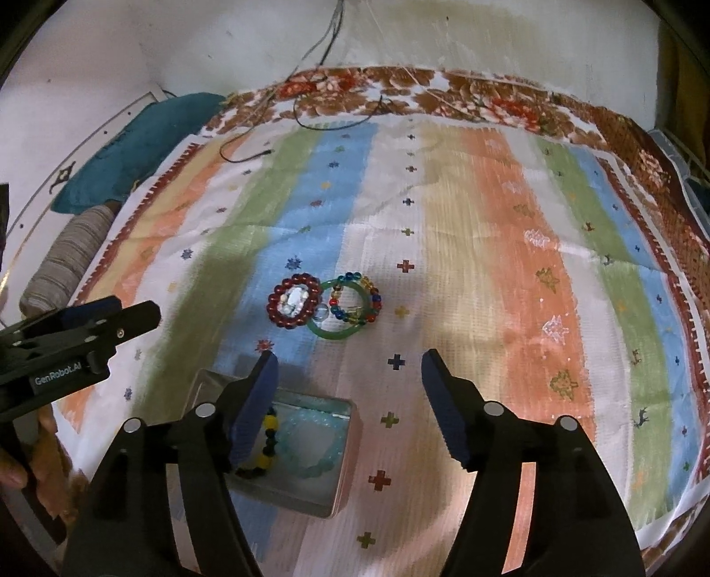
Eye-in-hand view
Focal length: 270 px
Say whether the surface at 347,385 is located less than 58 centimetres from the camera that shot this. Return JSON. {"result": true}
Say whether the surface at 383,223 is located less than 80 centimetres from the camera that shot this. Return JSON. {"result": true}
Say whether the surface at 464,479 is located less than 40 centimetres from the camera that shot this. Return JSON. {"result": true}
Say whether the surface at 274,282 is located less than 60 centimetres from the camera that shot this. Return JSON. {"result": true}
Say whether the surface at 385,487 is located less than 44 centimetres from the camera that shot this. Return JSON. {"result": true}
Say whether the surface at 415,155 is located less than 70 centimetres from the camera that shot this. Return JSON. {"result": true}
